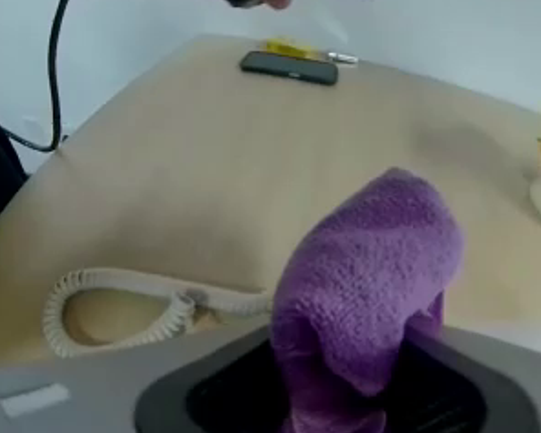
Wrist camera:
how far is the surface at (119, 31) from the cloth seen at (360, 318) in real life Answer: 32.2 inches
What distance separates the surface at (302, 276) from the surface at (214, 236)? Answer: 6.5 inches
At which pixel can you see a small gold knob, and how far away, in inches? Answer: Small gold knob not visible
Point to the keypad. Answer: Not in this picture
